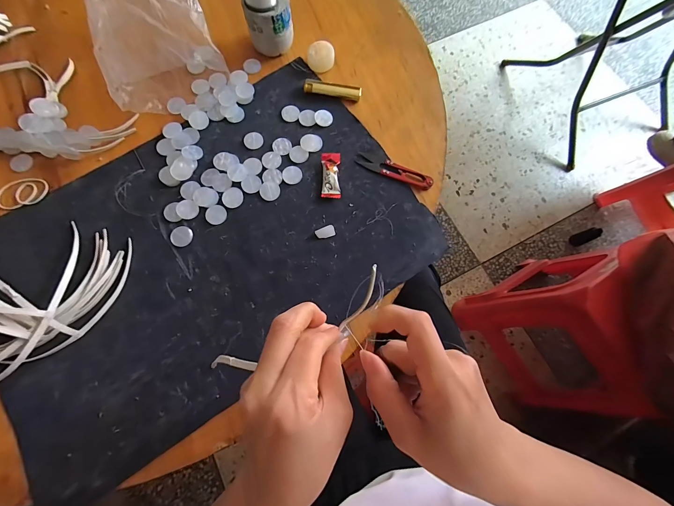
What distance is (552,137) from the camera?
123.0cm

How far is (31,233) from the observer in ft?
1.175

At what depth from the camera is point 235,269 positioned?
1.149 feet

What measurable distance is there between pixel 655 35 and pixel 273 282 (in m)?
1.930

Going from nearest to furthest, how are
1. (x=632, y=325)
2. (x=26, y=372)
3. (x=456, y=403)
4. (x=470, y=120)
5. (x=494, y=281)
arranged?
1. (x=456, y=403)
2. (x=26, y=372)
3. (x=632, y=325)
4. (x=494, y=281)
5. (x=470, y=120)

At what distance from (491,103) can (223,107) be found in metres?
1.262

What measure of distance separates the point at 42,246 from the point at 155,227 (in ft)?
0.432

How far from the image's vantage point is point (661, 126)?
48.24 inches

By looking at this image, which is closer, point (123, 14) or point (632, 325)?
point (123, 14)

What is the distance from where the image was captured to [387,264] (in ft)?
1.182

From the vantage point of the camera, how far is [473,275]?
3.542ft

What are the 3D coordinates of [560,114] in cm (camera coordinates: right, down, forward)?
(95.2, -59.2, 125.9)

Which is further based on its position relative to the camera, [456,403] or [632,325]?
[632,325]

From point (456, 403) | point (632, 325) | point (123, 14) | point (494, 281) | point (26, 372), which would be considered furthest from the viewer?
point (494, 281)

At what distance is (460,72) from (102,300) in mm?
1537

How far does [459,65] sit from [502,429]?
1558mm

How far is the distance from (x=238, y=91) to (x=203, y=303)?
0.973 ft

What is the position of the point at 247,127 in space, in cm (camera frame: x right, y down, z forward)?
(-12.3, -17.4, 40.8)

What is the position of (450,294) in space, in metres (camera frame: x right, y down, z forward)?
(0.409, 0.150, 1.068)

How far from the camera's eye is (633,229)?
43.54 inches

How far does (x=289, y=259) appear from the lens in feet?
1.162

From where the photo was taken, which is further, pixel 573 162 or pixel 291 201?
pixel 573 162

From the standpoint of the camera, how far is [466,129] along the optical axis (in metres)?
1.223
